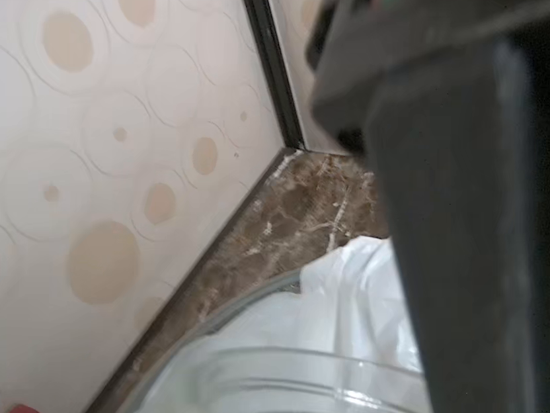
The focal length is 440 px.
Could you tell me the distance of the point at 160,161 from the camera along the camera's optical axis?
0.69 m

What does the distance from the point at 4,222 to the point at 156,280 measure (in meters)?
0.23

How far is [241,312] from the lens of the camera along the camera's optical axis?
0.864ft

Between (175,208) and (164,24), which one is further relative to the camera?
(175,208)

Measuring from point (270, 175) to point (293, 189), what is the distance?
0.230ft

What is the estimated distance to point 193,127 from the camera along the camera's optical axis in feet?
2.41

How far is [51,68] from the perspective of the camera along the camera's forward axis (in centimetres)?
55.6

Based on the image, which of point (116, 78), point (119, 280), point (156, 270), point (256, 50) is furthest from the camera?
point (256, 50)

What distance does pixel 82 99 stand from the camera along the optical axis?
58.9cm

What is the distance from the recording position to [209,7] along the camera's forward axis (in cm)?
73.0

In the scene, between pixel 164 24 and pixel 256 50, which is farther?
pixel 256 50

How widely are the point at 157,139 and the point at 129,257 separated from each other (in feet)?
0.53

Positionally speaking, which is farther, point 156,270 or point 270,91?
point 270,91

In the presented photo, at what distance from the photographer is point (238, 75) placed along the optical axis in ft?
2.64

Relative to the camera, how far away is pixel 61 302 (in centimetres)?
59.5

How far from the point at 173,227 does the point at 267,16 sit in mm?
368

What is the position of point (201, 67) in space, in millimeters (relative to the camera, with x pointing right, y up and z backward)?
(-101, 194, -733)

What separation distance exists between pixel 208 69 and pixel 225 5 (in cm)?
9.8

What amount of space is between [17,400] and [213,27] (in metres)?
0.54

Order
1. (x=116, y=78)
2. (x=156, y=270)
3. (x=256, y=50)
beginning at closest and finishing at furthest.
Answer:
(x=116, y=78), (x=156, y=270), (x=256, y=50)

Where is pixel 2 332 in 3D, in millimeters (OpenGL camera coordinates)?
(-290, -133, -544)

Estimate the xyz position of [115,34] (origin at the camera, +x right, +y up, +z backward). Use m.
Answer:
(-0.185, 0.193, -0.612)

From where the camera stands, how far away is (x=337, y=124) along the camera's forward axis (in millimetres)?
66
